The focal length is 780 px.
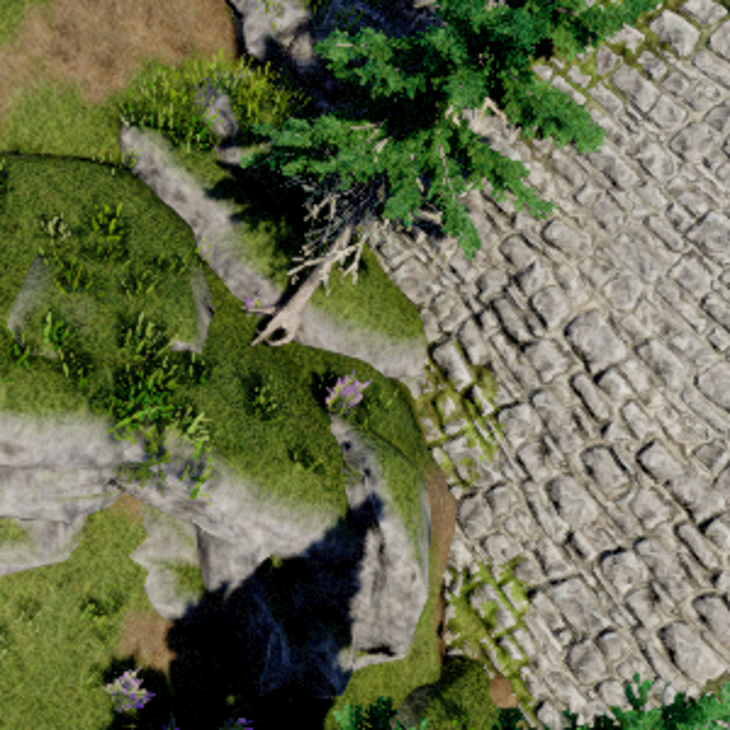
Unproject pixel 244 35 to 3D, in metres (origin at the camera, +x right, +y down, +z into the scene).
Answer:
(-2.65, -7.07, 16.39)

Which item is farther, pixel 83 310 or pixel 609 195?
pixel 609 195

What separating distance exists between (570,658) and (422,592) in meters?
3.55

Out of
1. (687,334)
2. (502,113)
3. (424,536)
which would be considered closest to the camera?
(502,113)

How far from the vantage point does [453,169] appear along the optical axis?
10982 millimetres

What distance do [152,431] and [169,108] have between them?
25.4 ft

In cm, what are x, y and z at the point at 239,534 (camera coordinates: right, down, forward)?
(-177, 231, 1056)

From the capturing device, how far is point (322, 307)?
1374 centimetres

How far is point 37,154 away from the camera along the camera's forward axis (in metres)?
13.2

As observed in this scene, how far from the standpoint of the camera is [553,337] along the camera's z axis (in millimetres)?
13593

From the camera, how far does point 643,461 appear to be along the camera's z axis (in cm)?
1292

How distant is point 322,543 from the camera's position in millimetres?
11010

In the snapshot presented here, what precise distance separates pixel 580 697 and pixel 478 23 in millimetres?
10437

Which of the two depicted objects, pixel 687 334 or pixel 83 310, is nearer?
pixel 83 310

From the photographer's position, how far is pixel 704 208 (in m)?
12.6

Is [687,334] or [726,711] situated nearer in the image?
[726,711]

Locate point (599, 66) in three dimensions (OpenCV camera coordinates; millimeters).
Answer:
(3687, -4872, 13472)

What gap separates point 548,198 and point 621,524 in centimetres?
549

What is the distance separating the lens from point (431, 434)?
14.6 meters

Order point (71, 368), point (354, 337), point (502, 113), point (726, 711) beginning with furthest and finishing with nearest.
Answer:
point (354, 337) → point (502, 113) → point (71, 368) → point (726, 711)

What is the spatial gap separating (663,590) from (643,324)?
411 cm

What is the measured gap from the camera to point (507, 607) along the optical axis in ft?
45.8

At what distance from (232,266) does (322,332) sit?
1974 millimetres
